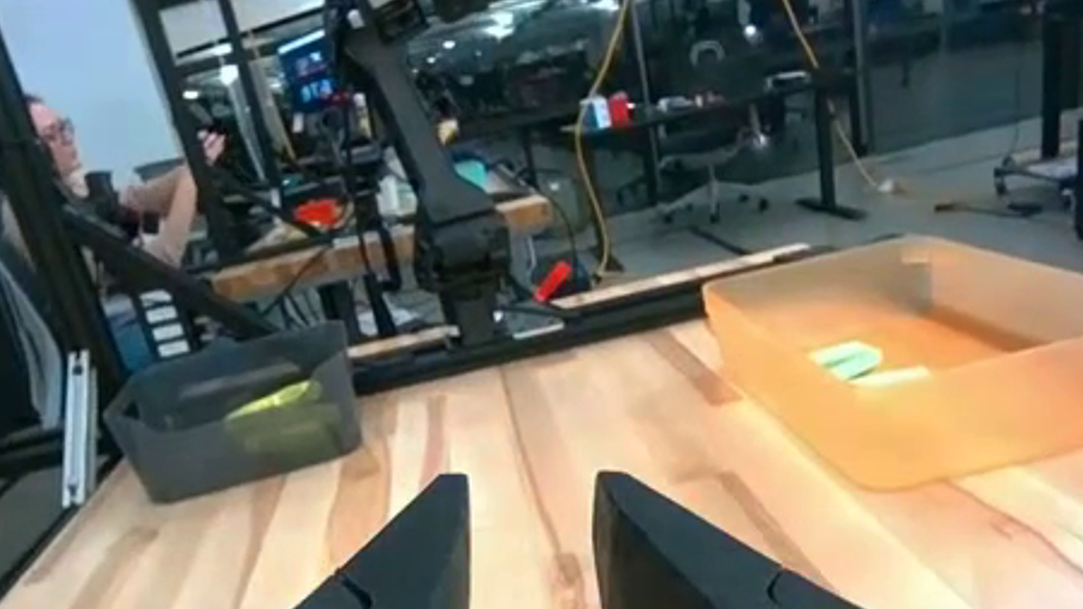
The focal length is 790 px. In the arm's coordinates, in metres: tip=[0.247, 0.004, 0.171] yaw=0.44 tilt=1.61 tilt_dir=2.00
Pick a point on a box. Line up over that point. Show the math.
Box: pixel (1028, 386)
Spot straight below the gripper: below the image
Error right in the image ≈ 0.249 m
Error up in the image ≈ 0.282 m
Image right, in the arm's axes = (cos(yaw), sin(yaw)) = (cos(0.44), sin(0.44)) = (0.905, 0.426)
Image up, in the arm's axes = (-sin(yaw), cos(yaw)) = (-0.426, 0.905)
Move = error right × image right + error up × image up = 0.249 × (0.905, 0.426) + 0.282 × (-0.426, 0.905) = (0.105, 0.361) m
New position = tip + move = (0.247, 0.004) + (0.105, 0.361) = (0.352, 0.365) m
Length of the move = √(0.105² + 0.361²) = 0.376 m
Lined up to begin with (within 0.02 m)? 0.376 ≥ 0.02, so no
